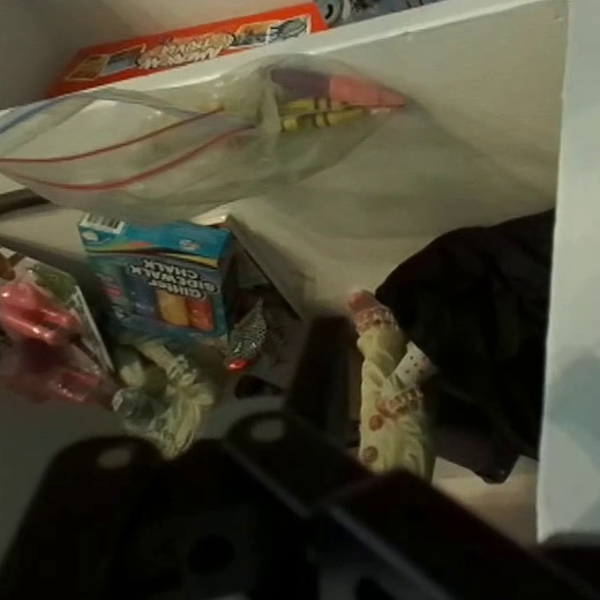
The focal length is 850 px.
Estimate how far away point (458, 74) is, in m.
0.41
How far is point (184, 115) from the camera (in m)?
0.35
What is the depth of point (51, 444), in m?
0.71
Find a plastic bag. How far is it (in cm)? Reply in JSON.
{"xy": [143, 158], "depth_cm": 35.9}
